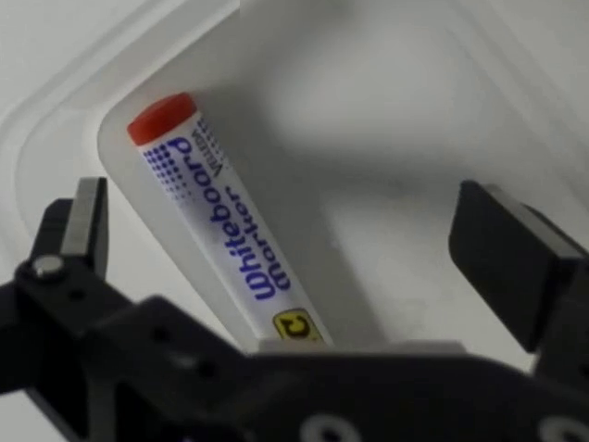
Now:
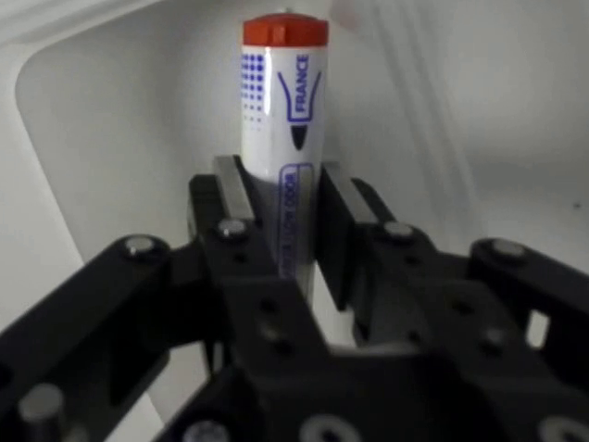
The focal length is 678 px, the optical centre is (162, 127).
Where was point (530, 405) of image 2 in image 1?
on the gripper
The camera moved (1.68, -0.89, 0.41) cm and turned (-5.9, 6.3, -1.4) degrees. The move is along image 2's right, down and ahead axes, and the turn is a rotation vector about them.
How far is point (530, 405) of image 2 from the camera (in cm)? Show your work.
Match in image 1: it moves with the camera, so can't triangulate
Estimated depth ≈ 7.7 cm
